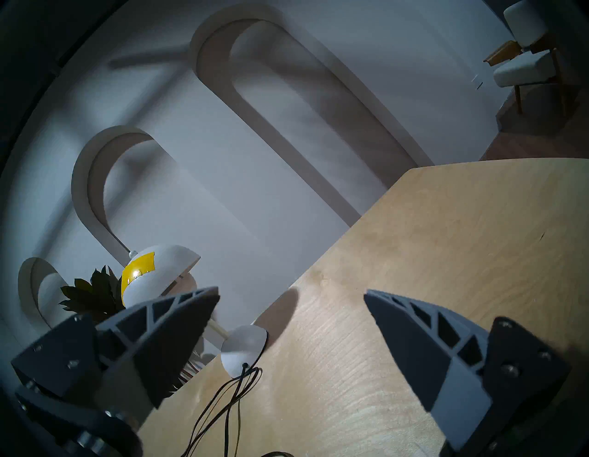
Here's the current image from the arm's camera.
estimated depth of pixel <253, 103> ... 5 feet
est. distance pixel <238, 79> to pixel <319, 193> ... 4 feet
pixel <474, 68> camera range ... 5 feet
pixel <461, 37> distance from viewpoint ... 5 feet
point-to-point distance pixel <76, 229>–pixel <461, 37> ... 12 feet
